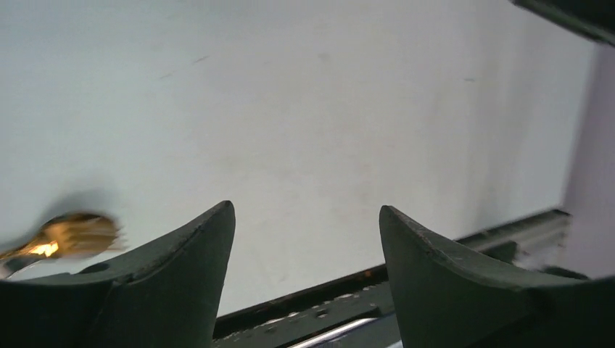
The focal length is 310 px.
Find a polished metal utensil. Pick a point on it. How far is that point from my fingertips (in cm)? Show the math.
Where the fingertips would meet: pixel (305, 212), depth ≈ 14.9 cm
Polished metal utensil: pixel (77, 235), depth ≈ 24.2 cm
Ahead = object depth - fingertip depth = 24.2 - 14.9 = 9.3 cm
Right of the fingertips ≈ -18.0 cm
Down from the fingertips ≈ 2.9 cm
Straight-line distance = √(ahead² + right² + down²) = √(9.3² + (-18.0)² + 2.9²) = 20.5 cm
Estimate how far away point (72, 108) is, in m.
0.232
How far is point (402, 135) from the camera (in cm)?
40.0
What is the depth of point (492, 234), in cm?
56.6
